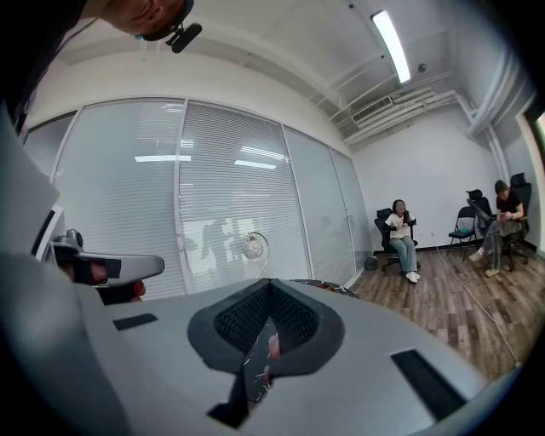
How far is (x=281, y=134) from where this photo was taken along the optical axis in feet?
4.654

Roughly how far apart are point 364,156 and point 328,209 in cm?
203.5

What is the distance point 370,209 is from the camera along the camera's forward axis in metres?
2.399

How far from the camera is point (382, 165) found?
2.124m

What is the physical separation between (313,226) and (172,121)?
1684 millimetres

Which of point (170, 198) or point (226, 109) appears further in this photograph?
point (226, 109)

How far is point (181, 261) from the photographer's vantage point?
2.251ft

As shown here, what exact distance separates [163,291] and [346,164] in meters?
3.166

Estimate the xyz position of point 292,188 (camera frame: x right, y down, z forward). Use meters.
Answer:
(0.211, -0.290, 1.322)

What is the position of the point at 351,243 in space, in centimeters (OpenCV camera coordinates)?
(124.3, 42.4, 182.4)

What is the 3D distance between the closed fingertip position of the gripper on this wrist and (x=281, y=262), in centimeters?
105.2

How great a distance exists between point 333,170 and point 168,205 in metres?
2.172

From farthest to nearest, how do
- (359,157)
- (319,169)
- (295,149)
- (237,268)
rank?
(359,157)
(319,169)
(295,149)
(237,268)

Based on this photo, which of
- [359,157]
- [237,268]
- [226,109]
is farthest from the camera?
[359,157]

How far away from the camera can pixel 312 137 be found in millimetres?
1762

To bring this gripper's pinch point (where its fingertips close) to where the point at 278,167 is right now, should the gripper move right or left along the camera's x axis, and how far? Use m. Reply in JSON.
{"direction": "right", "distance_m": 0.065}

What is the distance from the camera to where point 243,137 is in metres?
1.114

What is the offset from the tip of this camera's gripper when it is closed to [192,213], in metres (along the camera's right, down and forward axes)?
(-0.533, -0.073, 0.678)

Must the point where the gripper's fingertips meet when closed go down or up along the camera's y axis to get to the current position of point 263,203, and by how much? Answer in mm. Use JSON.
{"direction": "up", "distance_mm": 167}

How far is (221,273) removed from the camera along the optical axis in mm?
817

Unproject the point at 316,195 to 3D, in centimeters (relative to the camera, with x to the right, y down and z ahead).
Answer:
(53.8, -25.5, 151.6)

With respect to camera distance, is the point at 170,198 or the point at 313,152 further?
the point at 313,152

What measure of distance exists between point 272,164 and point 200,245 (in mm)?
981

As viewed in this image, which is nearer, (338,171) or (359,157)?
(338,171)

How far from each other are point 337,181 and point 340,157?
29.03 inches

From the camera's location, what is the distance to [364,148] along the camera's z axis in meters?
2.384

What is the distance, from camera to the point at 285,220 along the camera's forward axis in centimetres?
120.1
